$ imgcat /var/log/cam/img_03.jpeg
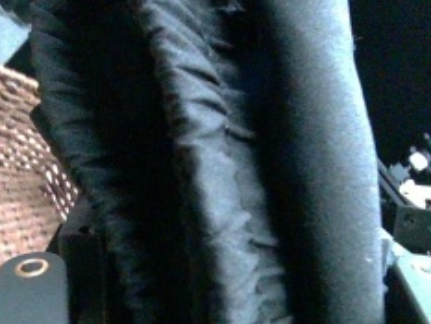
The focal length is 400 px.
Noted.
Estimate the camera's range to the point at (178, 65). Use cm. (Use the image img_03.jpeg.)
6 cm
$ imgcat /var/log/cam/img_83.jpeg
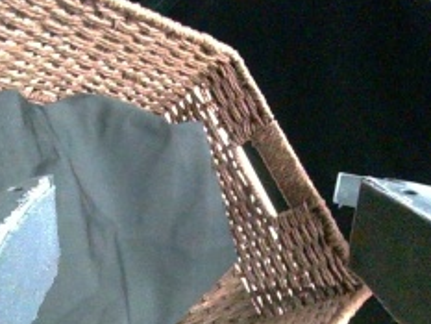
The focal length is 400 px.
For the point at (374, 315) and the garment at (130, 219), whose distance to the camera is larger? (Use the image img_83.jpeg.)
The point at (374, 315)
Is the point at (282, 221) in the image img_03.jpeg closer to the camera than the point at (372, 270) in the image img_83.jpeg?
Yes
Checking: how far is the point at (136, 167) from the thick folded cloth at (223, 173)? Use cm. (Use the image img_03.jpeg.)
2 cm
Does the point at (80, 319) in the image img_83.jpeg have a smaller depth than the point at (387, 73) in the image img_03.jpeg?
Yes
